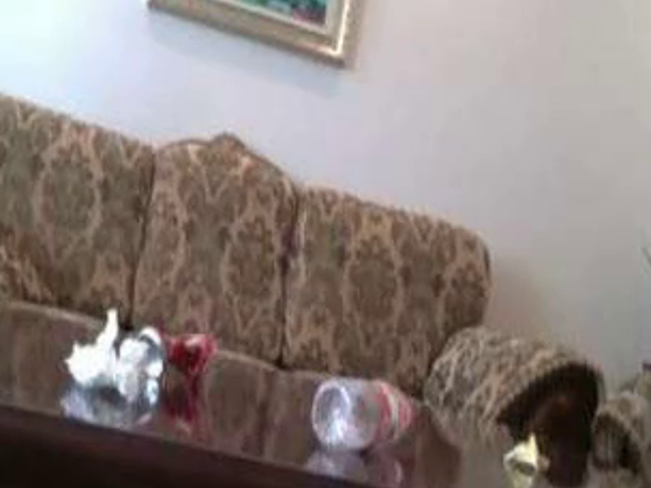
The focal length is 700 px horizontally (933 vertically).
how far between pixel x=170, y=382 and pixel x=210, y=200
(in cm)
Best guess: 161.9 centimeters.

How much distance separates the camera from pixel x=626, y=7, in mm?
The depth is 3193 millimeters.

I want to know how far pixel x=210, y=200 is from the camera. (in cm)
248.4 centimeters, roughly.

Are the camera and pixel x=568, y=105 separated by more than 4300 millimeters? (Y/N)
N

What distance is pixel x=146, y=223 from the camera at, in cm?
The camera is 242.4 centimeters from pixel x=146, y=223.

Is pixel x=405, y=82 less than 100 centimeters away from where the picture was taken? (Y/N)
N

